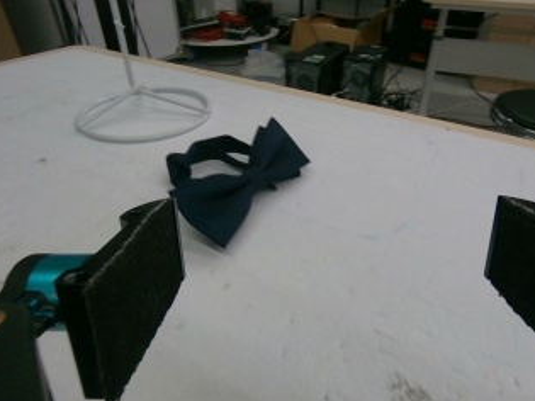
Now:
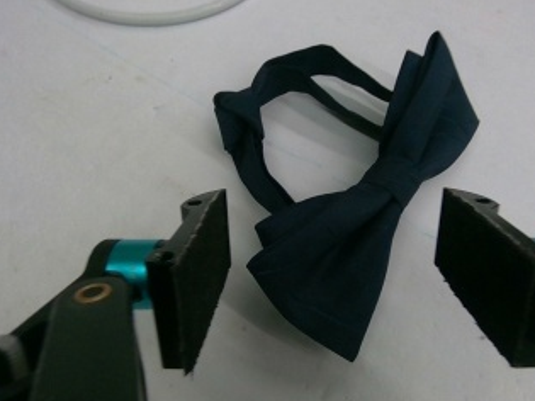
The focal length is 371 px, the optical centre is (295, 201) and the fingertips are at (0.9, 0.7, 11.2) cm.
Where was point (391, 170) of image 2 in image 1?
[250, 171]
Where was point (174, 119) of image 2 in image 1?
[145, 175]
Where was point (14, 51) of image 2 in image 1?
[62, 156]
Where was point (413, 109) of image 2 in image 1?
[260, 146]
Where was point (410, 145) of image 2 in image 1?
[259, 160]
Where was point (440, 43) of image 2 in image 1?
[273, 121]
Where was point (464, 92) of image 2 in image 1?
[296, 145]
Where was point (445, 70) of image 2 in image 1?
[277, 131]
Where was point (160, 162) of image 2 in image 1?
[135, 191]
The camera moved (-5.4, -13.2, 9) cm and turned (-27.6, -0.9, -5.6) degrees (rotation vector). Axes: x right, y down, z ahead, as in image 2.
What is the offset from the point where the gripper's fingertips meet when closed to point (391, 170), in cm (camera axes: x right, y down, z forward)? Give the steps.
In image 1: (250, 171)
Lens distortion: small
With the camera's turn undone = (250, 171) rotated by (27.6, 0.9, 5.6) degrees = (262, -37)
Disparity in y = -37 - 170 = -207 px
Pixels from centre = -37 - 201 = -238 px
Depth = (focal length · move down - pixels from centre · move ahead) / disparity = (371 · (-13.2) - (-238) · 9) / (-207) = (-4897.2 - (-2142)) / (-207) = -2755.2 / (-207) = 13.3 cm
Right of the camera = (x - centre x) · depth / focal length = (391 - 295) · 13.3 / 371 = 3.4 cm
Down from the camera = (y - centre y) · depth / focal length = (170 - 201) · 13.3 / 371 = -1.1 cm
Offset = (right, down, depth) - fingertips = (3.4, -1.1, 13.3) - (0.9, 0.7, 11.2) = (2.5, -1.8, 2.1) cm
Between the fingers? no
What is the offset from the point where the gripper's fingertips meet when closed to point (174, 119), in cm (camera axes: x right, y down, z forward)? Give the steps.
In image 1: (145, 175)
Lens distortion: small
With the camera's turn undone = (145, 175) rotated by (27.6, 0.9, 5.6) degrees = (139, -45)
Disparity in y = -45 - 119 = -164 px
Pixels from centre = -45 - 201 = -246 px
Depth = (focal length · move down - pixels from centre · move ahead) / disparity = (371 · (-13.2) - (-246) · 9) / (-164) = (-4897.2 - (-2214)) / (-164) = -2683.2 / (-164) = 16.4 cm
Right of the camera = (x - centre x) · depth / focal length = (174 - 295) · 16.4 / 371 = -5.3 cm
Down from the camera = (y - centre y) · depth / focal length = (119 - 201) · 16.4 / 371 = -3.6 cm
Offset = (right, down, depth) - fingertips = (-5.3, -3.6, 16.4) - (0.9, 0.7, 11.2) = (-6.2, -4.3, 5.2) cm
Between the fingers? no
